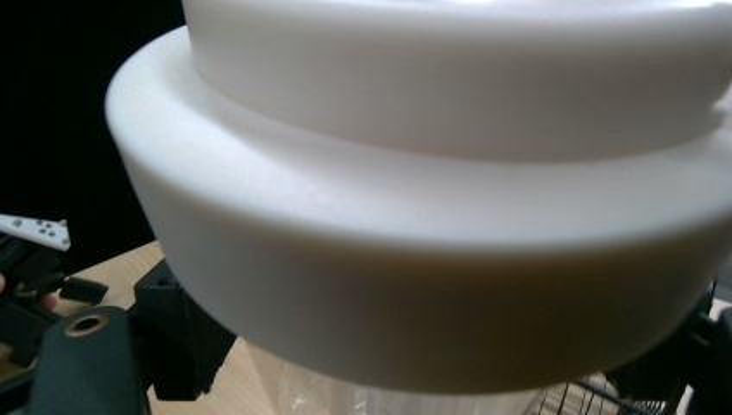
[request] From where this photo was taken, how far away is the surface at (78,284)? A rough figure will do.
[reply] 39 centimetres
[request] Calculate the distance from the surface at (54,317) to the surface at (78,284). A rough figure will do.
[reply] 8 centimetres
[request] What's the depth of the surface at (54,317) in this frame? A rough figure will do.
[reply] 32 centimetres
